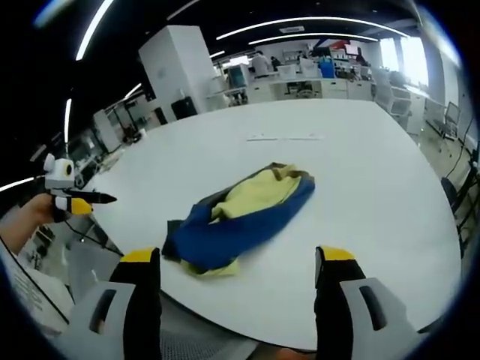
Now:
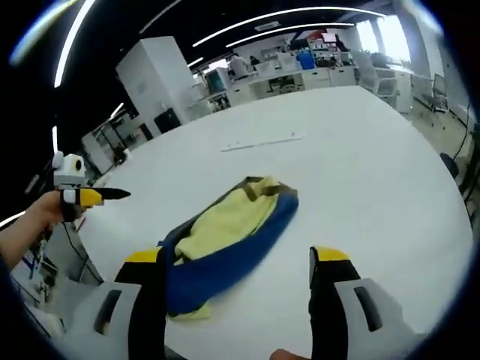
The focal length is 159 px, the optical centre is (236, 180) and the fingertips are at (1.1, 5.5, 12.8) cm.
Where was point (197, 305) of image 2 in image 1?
[226, 262]
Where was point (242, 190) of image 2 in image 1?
[271, 171]
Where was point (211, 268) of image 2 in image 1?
[242, 229]
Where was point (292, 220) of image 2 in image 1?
[310, 198]
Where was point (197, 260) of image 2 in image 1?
[233, 219]
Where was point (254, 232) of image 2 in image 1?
[281, 202]
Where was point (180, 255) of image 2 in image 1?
[217, 215]
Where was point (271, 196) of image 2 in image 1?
[294, 178]
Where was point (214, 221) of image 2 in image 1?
[248, 191]
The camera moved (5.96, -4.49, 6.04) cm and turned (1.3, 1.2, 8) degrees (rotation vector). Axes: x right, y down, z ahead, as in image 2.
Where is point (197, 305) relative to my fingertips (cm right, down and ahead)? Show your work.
In image 1: (226, 262)
Lens distortion: too large to triangulate
Depth by eye ≈ 18.3 cm
Right of the camera ≈ -6.0 cm
Down from the camera ≈ 19.2 cm
From the fingertips = (right, down, depth) − fingertips = (-6.0, 19.2, 18.3) − (1.1, 5.5, 12.8) = (-7.1, 13.7, 5.5) cm
Is that point where the fingertips would close? no
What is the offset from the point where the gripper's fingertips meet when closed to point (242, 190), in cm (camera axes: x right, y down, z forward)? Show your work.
In image 1: (271, 171)
Lens distortion: small
With the camera's turn undone = (271, 171) rotated by (-1.3, -1.2, -8) degrees = (266, 170)
Parallax in x = 266 − 242 = 24 px
Pixels from centre = 266 − 236 = 30 px
Depth = (focal length × move right − pixels from centre × move ahead) ÷ parallax = (159 × 5.96 − 30 × 6.04) ÷ 24 = (947.64 − 181.2) ÷ 24 = 766.44 ÷ 24 = 31.9 cm
Right of the camera ≈ 1.1 cm
Down from the camera ≈ 1.9 cm
From the fingertips = (right, down, depth) − fingertips = (1.1, 1.9, 31.9) − (1.1, 5.5, 12.8) = (0.0, -3.6, 19.1) cm
Is that point where the fingertips would close? no
